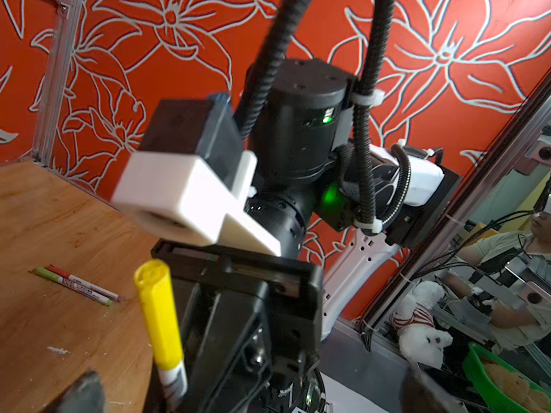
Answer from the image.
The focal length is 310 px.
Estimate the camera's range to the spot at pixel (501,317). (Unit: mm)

1257 mm.

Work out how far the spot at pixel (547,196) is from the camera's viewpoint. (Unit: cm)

55.0 cm.

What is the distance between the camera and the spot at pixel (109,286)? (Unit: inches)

22.2 in.

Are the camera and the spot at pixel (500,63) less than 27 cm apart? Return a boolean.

False

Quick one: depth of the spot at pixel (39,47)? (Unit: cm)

68.0 cm.

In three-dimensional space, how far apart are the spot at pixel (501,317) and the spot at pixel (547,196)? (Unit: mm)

915 mm.

